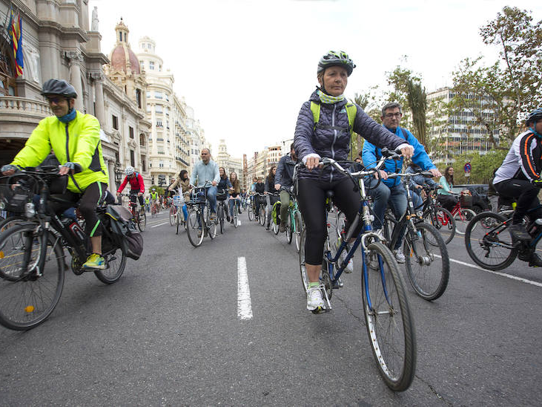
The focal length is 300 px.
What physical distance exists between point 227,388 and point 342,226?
2011mm

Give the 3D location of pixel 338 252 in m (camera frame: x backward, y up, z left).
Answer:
(-2.56, -0.42, -0.58)

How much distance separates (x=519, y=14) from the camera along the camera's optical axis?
13.8m

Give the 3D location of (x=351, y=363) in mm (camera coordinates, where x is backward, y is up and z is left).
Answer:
(-1915, -1025, -512)

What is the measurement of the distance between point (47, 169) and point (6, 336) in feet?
4.74

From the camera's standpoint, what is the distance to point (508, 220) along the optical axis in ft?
13.1

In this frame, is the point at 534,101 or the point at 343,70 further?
the point at 534,101

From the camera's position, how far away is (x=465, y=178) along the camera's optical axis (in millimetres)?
63344

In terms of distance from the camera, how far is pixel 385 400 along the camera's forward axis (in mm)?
1567

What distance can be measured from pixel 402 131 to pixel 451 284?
2183 mm

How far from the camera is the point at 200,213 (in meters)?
6.72

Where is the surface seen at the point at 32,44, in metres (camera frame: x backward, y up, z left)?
(-19.52, 10.62, 15.91)

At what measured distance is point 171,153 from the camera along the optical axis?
68.1 meters

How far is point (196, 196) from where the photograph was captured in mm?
6971

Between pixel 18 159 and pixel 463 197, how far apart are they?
10.7 meters

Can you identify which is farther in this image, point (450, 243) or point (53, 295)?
point (450, 243)

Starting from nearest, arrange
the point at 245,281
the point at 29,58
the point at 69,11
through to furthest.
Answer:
1. the point at 245,281
2. the point at 29,58
3. the point at 69,11

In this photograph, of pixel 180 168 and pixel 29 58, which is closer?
pixel 29 58

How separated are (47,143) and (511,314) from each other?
15.8ft

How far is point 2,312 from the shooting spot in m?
2.26

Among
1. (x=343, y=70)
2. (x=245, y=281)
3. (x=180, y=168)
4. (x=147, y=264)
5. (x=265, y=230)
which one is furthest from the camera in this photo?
(x=180, y=168)

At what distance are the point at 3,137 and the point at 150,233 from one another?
11.4 meters

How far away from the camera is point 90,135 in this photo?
10.2 feet
